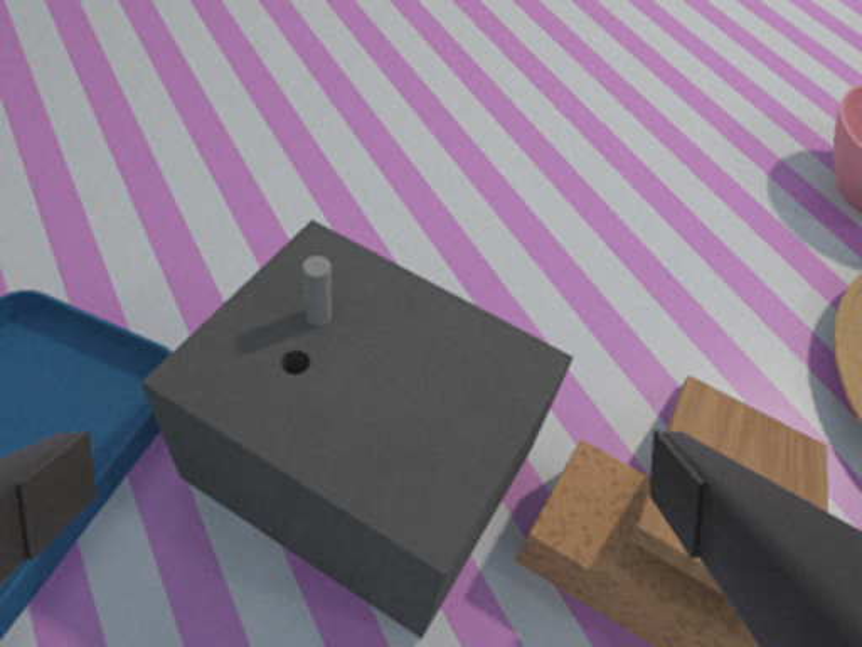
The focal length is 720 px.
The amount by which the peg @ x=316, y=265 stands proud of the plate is 1.1 inches.
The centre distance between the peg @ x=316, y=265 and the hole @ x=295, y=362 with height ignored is 0.9 inches.
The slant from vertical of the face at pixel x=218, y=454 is 0°.
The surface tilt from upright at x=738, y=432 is 68°.
